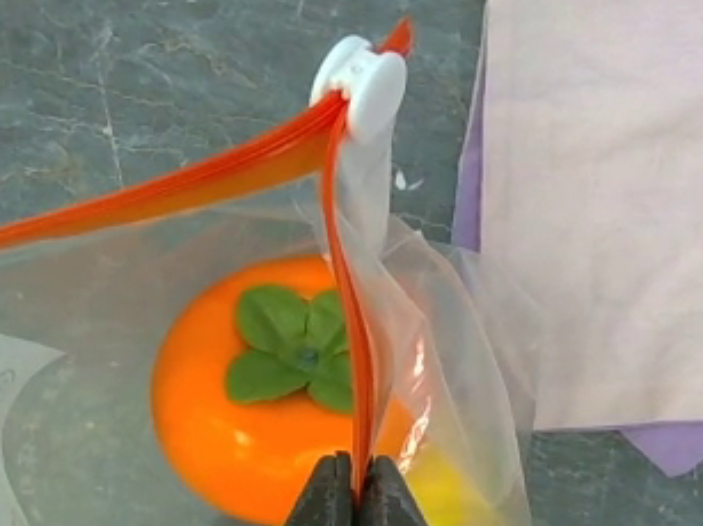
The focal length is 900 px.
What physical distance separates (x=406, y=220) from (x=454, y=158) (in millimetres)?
34

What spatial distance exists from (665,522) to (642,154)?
0.498 ft

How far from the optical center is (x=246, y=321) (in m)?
0.248

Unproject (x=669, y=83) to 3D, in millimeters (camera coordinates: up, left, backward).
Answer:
(74, -131, -375)

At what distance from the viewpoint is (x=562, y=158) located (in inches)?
14.85

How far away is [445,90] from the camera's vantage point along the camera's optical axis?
0.394 m

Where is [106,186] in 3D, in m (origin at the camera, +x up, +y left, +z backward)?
(0.032, 0.103, -0.386)

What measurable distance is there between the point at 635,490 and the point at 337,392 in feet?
0.576

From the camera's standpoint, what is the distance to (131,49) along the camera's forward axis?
0.400 m

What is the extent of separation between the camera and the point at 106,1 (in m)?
0.406

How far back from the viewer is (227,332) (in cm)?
25.0

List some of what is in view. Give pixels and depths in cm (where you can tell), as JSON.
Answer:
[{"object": "orange-red zipper", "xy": [49, 227]}, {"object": "yellow fruit", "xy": [463, 513]}, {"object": "orange persimmon", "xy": [269, 399], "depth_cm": 23.8}]

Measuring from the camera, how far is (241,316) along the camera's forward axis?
0.817 ft

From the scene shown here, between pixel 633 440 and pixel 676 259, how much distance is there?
7.7 centimetres

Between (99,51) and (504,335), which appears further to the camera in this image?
(99,51)

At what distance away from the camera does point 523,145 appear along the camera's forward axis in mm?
379

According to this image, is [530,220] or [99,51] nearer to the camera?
[530,220]

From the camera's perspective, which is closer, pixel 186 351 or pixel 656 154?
pixel 186 351
